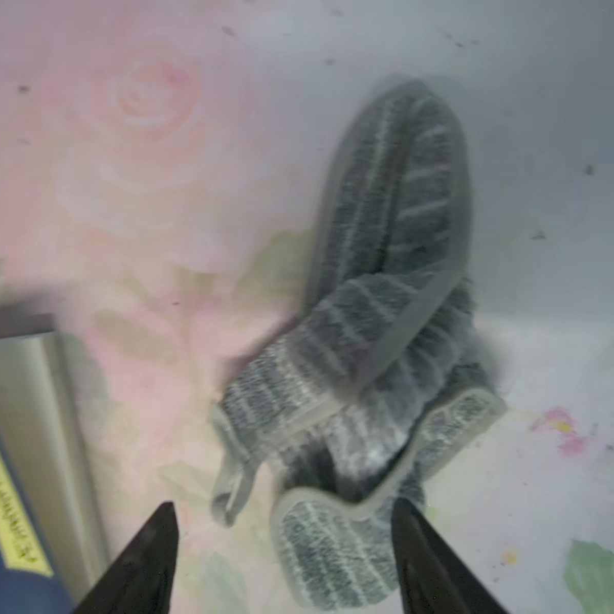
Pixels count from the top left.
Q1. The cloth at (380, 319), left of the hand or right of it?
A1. The cloth at (380, 319)? right.

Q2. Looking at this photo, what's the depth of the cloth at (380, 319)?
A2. It's about 114 mm away.

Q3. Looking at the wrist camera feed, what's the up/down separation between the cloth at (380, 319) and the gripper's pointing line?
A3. Estimate: 35 mm up.

